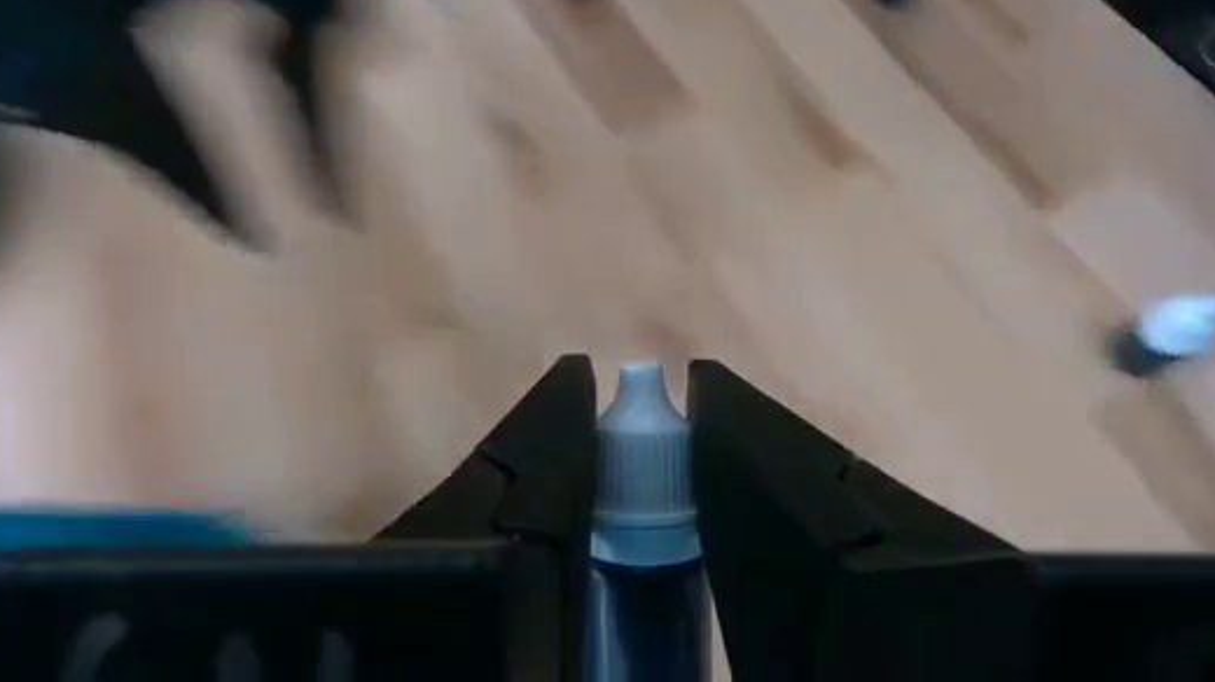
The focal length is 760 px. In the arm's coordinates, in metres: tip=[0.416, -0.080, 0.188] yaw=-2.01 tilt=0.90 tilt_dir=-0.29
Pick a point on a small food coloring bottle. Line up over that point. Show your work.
Small food coloring bottle: at (634, 484)
Spot straight below the gripper: (657, 400)
Gap right in the picture ≈ -0.002 m
Gap up in the picture ≈ -0.014 m
Picture right, in the arm's axes = (cos(yaw), sin(yaw)) = (cos(-2.01), sin(-2.01)) = (-0.425, -0.905)
Picture up, in the arm's axes = (-sin(yaw), cos(yaw)) = (0.905, -0.425)
Move = gap right · picture right + gap up · picture up = -0.002 · (-0.425, -0.905) + (-0.014) · (0.905, -0.425) = (-0.012, 0.008) m
Target = tip + move = (0.416, -0.080) + (-0.012, 0.008) = (0.404, -0.072) m
Length of the move = √((-0.012)² + 0.008²) = 0.014 m
Lined up to begin with (within 0.02 m)? 0.014 < 0.02, so yes
